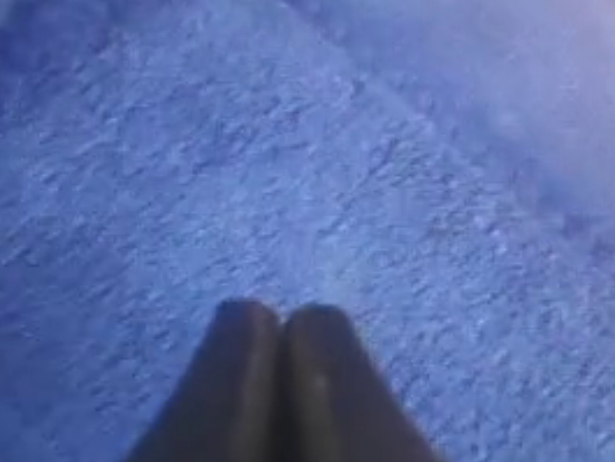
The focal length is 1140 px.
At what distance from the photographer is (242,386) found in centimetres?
9.8

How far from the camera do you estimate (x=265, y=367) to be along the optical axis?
102mm

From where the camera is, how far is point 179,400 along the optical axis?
0.096m

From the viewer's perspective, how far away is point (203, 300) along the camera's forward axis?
134 mm

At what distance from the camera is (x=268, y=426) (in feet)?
0.312

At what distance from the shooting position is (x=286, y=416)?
9.8 cm
